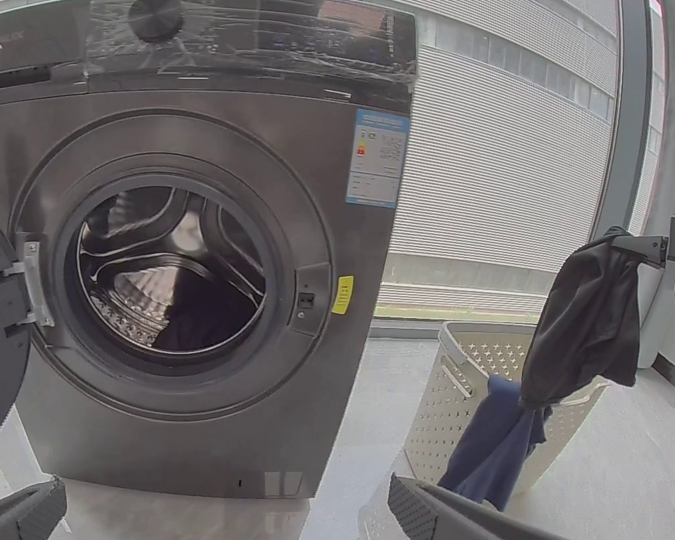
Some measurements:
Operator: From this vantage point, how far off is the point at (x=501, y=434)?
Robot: 55.4 cm
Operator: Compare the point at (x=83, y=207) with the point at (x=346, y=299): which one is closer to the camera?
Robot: the point at (x=83, y=207)
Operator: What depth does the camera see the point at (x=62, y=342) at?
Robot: 38.8 cm
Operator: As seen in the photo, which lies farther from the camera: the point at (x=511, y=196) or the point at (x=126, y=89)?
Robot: the point at (x=511, y=196)
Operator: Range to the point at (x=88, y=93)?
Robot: 29.7 cm
